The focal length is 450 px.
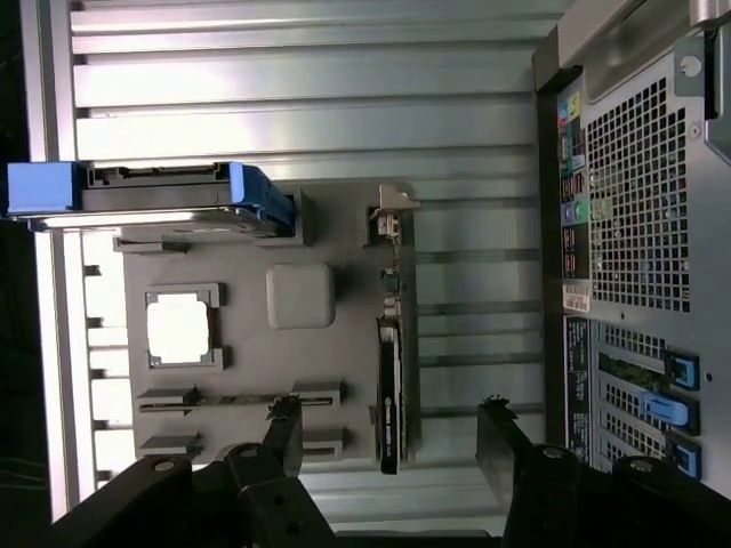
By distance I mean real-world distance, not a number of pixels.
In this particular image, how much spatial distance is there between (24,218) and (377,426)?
0.726 feet

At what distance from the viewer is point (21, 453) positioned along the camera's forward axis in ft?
4.058

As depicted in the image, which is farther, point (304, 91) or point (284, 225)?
point (304, 91)

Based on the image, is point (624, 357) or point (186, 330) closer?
point (624, 357)

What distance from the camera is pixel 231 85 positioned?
337mm

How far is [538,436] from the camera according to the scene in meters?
0.343

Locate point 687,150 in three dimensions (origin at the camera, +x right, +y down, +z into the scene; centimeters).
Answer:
(14.2, -5.7, 19.6)

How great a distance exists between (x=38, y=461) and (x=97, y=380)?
1212 millimetres

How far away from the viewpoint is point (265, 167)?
1.115ft

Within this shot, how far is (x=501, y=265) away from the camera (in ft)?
1.116

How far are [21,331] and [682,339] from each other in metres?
1.512

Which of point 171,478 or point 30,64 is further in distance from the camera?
point 30,64

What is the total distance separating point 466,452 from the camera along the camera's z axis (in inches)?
13.61

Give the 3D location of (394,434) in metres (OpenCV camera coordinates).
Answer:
(0.018, 0.091, 0.264)

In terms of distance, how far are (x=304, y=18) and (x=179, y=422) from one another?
1.043ft

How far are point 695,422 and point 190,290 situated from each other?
0.304 meters

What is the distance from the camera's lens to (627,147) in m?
0.240

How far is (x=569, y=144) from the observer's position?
304mm

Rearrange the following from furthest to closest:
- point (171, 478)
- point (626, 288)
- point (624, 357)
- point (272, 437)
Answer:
1. point (624, 357)
2. point (626, 288)
3. point (272, 437)
4. point (171, 478)

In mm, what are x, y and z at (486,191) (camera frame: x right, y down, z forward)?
(92, -67, 338)

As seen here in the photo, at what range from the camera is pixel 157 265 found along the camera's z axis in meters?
0.334

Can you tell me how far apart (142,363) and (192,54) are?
23.6 cm

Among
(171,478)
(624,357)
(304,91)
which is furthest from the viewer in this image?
(304,91)
